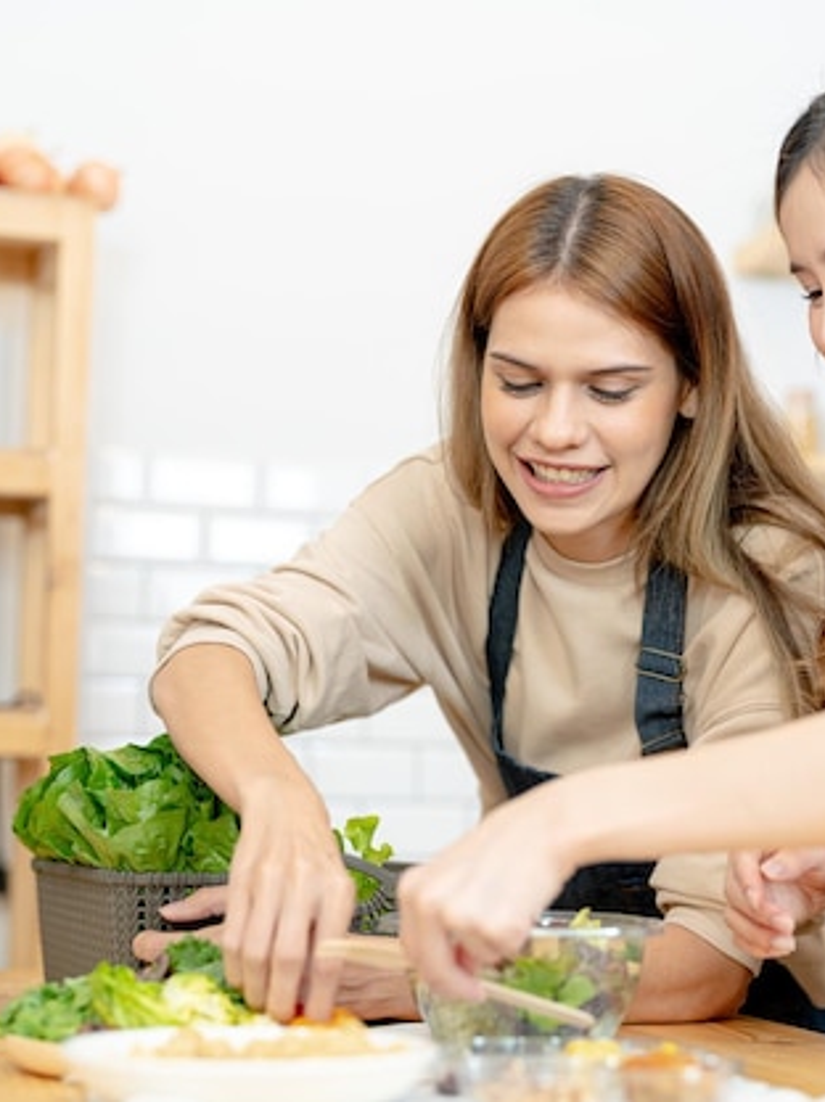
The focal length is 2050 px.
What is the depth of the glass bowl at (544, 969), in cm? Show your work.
Edge pixels: (416, 989), (640, 970)
True size ≈ 14.6 cm
Size in pixels = sqrt((640 - 416)^2 + (989 - 970)^2) = 225 px
Depth = focal length * true size / size in pixels = 2050 * 14.6 / 225 = 133.0 cm
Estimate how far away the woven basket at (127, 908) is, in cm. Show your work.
Edge pixels: (33, 862), (226, 881)
True size ≈ 15.5 cm
Size in pixels = sqrt((226 - 33)^2 + (881 - 862)^2) = 194 px
Depth = focal length * true size / size in pixels = 2050 * 15.5 / 194 = 163.8 cm
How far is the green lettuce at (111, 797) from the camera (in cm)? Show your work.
Edge pixels: (13, 817), (237, 821)
True size ≈ 18.7 cm
Size in pixels = sqrt((237 - 13)^2 + (821 - 817)^2) = 224 px
Depth = focal length * true size / size in pixels = 2050 * 18.7 / 224 = 171.1 cm
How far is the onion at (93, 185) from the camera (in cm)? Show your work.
Edge pixels: (72, 172), (119, 196)
True size ≈ 9.3 cm
Size in pixels = sqrt((119 - 72)^2 + (196 - 172)^2) = 53 px
Depth = focal length * true size / size in pixels = 2050 * 9.3 / 53 = 359.7 cm
